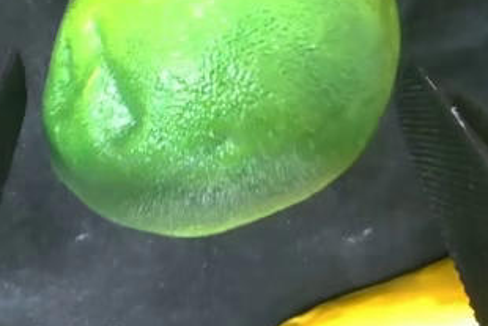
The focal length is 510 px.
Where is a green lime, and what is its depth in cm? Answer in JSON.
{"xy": [222, 51], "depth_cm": 7.6}
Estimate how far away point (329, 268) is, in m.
0.17
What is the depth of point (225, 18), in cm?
7.5
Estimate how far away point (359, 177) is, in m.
0.15
